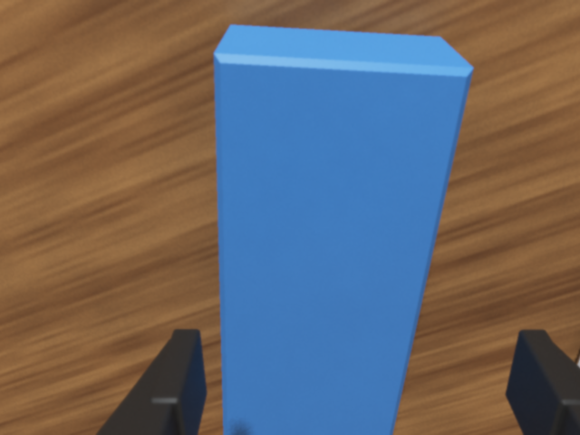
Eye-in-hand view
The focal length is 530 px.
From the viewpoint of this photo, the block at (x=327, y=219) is 124mm away.
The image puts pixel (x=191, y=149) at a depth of 150mm.
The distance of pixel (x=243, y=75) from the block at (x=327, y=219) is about 38mm.
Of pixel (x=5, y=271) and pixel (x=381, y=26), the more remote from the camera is pixel (x=5, y=271).
